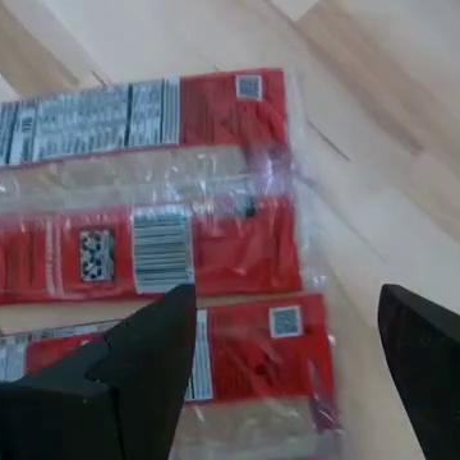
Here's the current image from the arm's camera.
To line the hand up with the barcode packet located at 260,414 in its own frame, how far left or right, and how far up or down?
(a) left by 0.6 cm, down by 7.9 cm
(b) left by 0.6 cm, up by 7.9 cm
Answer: a
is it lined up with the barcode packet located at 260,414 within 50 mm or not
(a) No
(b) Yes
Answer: a
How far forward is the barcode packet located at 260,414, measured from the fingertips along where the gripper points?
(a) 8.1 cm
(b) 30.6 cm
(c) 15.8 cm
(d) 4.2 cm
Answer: d
